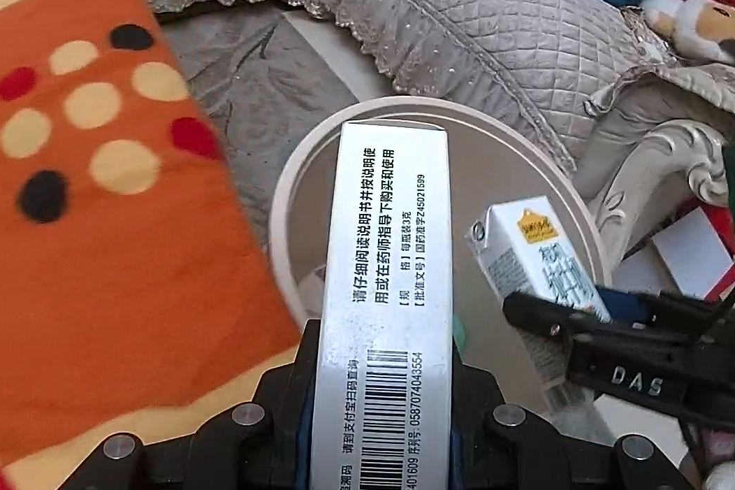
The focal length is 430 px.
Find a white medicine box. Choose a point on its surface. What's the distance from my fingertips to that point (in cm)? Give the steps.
Where the fingertips would meet: pixel (375, 344), depth ~ 13.1 cm
White medicine box: pixel (383, 293), depth ~ 9.1 cm
Ahead = object depth - fingertip depth = 9.1 - 13.1 = -4.0 cm
Right of the fingertips ~ 0.2 cm
Down from the fingertips ~ -2.2 cm
Straight-line distance = sqrt(ahead**2 + right**2 + down**2) = sqrt((-4.0)**2 + 0.2**2 + (-2.2)**2) = 4.6 cm
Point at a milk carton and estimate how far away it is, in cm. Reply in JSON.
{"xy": [529, 258], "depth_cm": 20.8}
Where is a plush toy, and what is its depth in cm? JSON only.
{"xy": [718, 28], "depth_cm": 59.0}
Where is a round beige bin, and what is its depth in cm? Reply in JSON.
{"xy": [529, 157], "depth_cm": 35.5}
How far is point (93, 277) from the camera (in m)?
0.141
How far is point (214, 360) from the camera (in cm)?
14.1
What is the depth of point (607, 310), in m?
0.216
